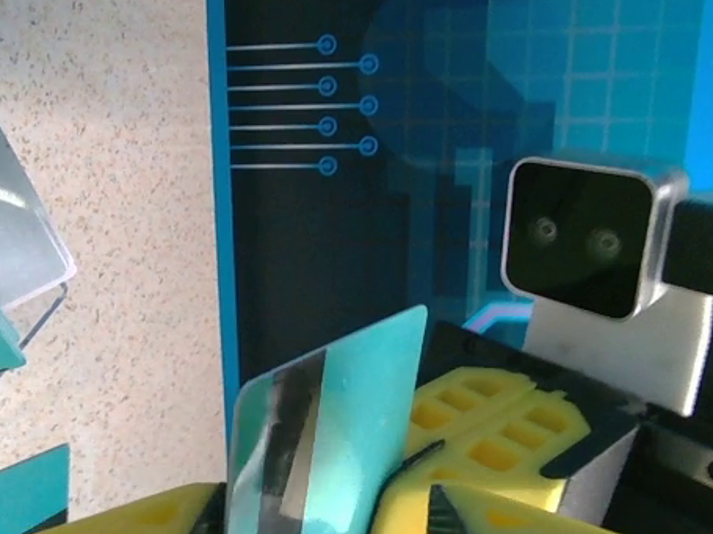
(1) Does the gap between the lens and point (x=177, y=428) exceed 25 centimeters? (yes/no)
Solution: Yes.
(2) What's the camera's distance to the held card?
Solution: About 9.8 centimeters.
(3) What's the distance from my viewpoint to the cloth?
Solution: This photo doesn't show any cloth.
